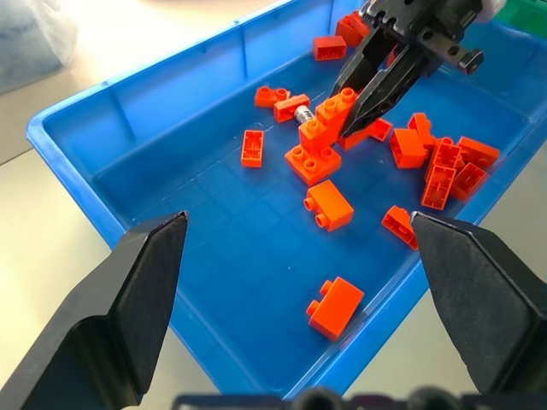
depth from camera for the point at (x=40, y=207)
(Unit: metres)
0.233

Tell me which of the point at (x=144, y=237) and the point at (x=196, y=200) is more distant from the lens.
point at (x=196, y=200)

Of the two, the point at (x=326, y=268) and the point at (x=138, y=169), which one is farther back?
point at (x=138, y=169)

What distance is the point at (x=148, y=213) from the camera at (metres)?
0.235

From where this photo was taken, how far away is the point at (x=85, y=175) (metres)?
0.238

